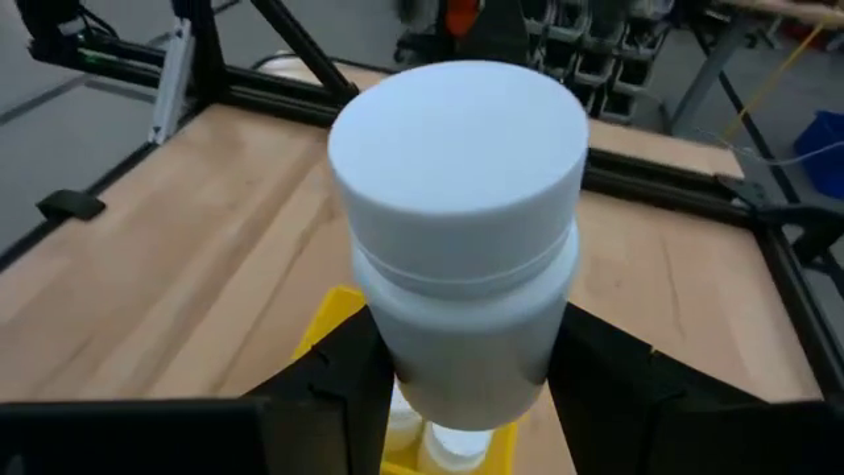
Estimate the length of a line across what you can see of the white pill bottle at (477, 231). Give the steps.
Real span: about 7.3 cm
Endpoints: (440, 63), (519, 415)
Span in pixels = sqrt((519 - 440)^2 + (415 - 63)^2) = 361 px
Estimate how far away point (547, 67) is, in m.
1.983
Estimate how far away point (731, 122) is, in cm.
246.9
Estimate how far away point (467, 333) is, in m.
0.067
